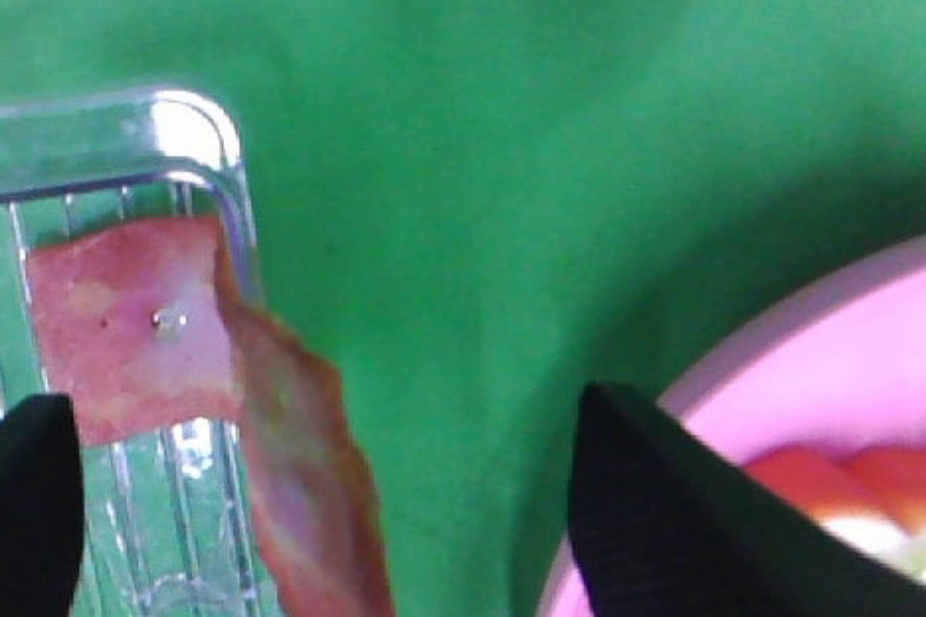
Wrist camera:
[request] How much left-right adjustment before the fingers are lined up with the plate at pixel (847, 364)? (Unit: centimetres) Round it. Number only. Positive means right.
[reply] 10
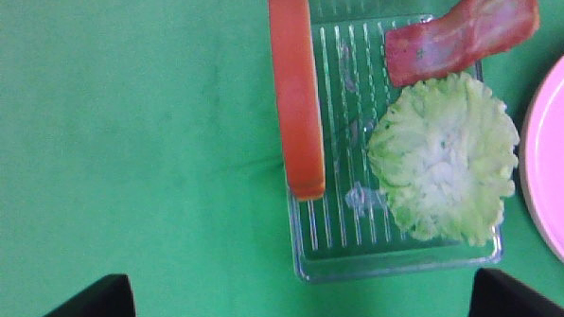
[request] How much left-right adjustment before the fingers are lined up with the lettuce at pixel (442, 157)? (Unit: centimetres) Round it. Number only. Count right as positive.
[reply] 10
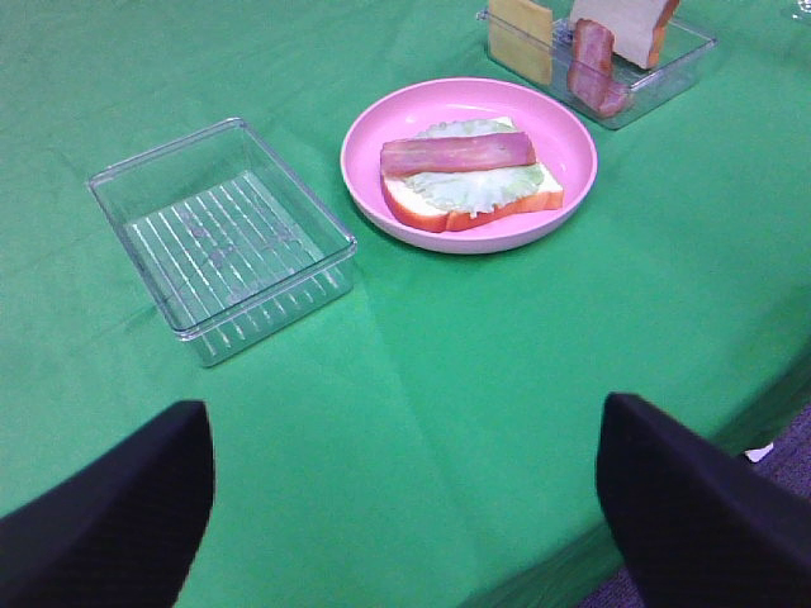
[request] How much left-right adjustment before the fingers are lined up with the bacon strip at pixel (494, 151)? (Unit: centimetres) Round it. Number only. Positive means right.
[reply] 8
